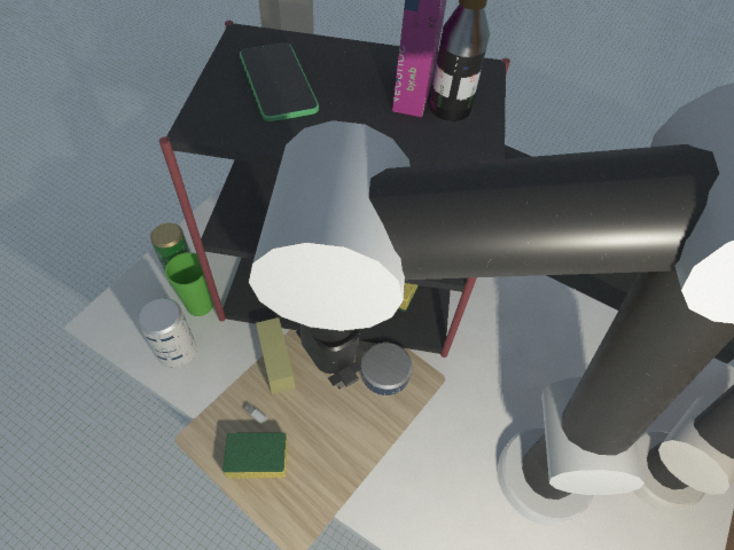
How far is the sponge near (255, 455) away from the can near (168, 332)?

~224 mm

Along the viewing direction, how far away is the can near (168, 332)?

~825 mm

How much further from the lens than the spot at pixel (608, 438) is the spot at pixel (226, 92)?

~112 mm

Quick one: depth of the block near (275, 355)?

~886 mm

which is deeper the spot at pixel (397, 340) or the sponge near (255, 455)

The spot at pixel (397, 340)

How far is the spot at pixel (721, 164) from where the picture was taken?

~318 mm

